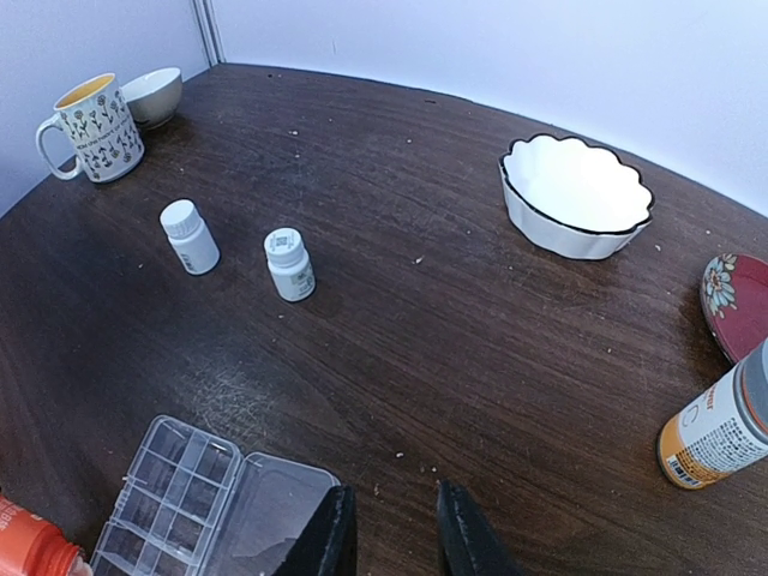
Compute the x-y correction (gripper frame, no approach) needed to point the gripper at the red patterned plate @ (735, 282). Right: 31.2 cm, down: 2.3 cm
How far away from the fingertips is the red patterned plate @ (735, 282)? Approximately 36.9 cm
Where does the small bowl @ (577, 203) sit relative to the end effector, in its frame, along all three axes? Right: 17.1 cm, up: 1.8 cm, forward: 28.4 cm
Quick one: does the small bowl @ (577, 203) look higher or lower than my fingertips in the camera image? Higher
